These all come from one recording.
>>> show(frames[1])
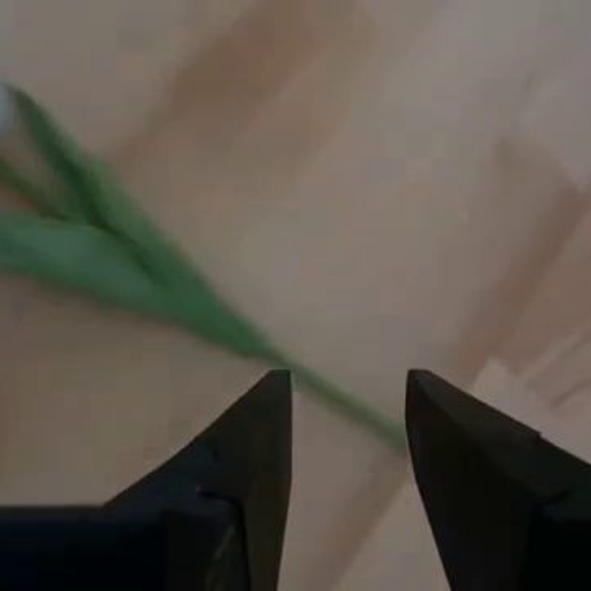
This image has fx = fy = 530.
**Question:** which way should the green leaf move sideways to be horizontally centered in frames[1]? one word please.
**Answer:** right

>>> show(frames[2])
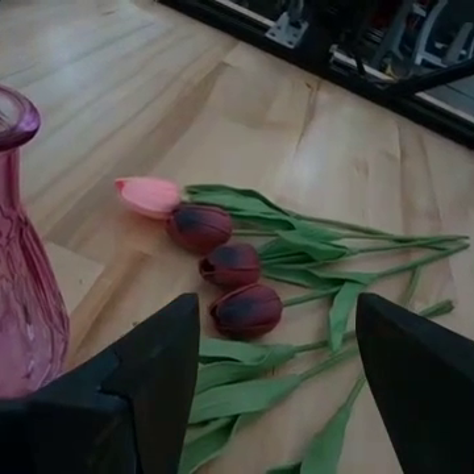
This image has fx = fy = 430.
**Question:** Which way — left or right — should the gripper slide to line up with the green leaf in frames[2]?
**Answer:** right

